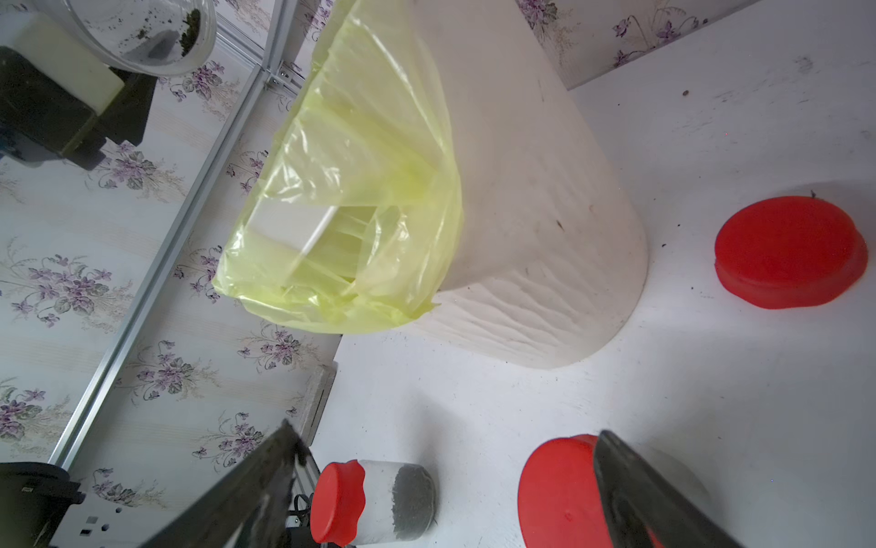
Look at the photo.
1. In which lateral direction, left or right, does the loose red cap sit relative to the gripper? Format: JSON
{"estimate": "right"}
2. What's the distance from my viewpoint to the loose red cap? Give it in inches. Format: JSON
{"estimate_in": 7.9}
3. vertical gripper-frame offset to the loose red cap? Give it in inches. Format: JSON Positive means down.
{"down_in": -0.4}
